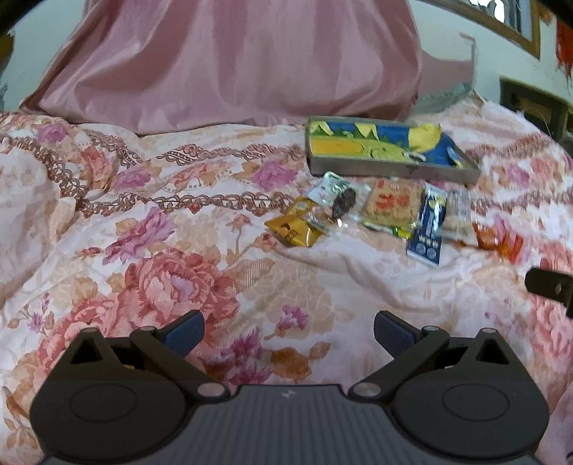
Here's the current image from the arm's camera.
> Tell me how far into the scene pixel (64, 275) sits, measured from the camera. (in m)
Around 0.254 meters
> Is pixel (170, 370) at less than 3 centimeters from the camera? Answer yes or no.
No
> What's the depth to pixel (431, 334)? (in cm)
Around 8.6 centimeters
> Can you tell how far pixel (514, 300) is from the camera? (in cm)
Around 23.9 centimeters
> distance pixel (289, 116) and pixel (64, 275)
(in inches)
Around 28.1 inches
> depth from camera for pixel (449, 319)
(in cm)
Around 22.4 centimeters
